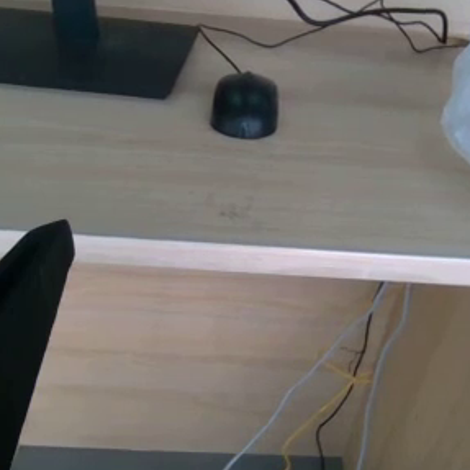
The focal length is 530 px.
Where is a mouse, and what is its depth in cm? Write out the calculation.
Pixel: (244, 118)
Edge pixels: (213, 105), (277, 105)
Apparent size = 277 - 213 = 64 px
True size ≈ 4.7 cm
Distance = focal length · true size / apparent size = 530 · 4.7 / 64 = 38.9 cm
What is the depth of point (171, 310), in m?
0.93
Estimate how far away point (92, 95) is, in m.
0.43
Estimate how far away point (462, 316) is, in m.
0.67
